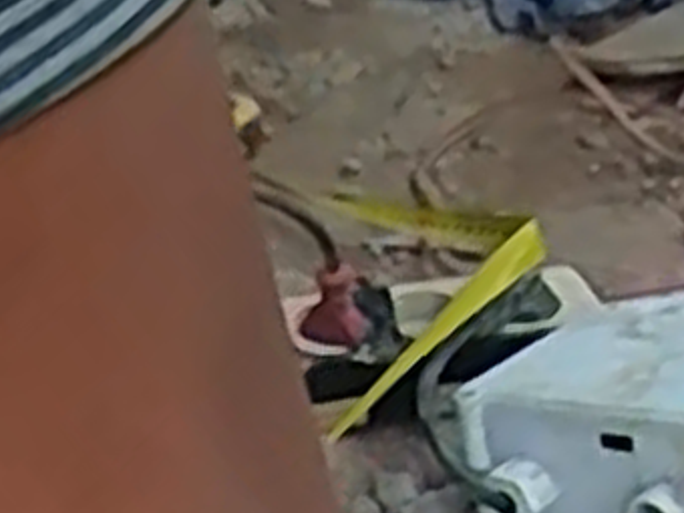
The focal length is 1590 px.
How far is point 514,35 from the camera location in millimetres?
1275

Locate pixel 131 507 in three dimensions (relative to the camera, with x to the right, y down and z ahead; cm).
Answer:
(-1.9, 2.3, 14.5)

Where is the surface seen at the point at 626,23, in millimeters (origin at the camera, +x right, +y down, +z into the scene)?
(215, -175, 1238)

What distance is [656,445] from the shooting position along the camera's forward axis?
57.3 cm

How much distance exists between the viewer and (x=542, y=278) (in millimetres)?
766

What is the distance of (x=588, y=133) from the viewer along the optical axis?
3.576 ft

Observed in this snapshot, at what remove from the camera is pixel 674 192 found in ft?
3.243

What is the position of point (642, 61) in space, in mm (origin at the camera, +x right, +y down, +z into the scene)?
(225, -145, 1222)

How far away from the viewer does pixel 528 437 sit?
0.620 m

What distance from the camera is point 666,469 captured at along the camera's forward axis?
57.7cm

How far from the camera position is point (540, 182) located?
3.520ft

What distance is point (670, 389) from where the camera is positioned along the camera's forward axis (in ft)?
1.948
